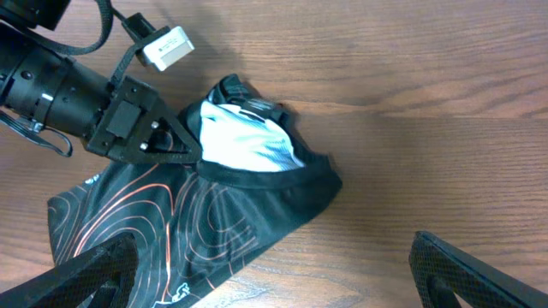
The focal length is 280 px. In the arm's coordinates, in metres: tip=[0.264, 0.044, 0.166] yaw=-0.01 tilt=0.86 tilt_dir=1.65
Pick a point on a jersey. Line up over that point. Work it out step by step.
Jersey: at (206, 212)
Going straight down, the gripper lands at: (292, 269)
Gap right in the image ≈ -0.083 m
Gap up in the image ≈ 0.051 m
Image right, in the arm's axes = (cos(yaw), sin(yaw)) = (cos(-0.01), sin(-0.01)) = (1.000, -0.010)
Image up, in the arm's axes = (-sin(yaw), cos(yaw)) = (0.010, 1.000)
Move = gap right × image right + gap up × image up = -0.083 × (1.000, -0.010) + 0.051 × (0.010, 1.000) = (-0.082, 0.052) m
New position = tip + move = (0.264, 0.044) + (-0.082, 0.052) = (0.182, 0.096) m
Length of the move = √((-0.082)² + 0.052²) = 0.097 m
Lined up before moving (within 0.02 m)? 0.097 ≥ 0.02, so no
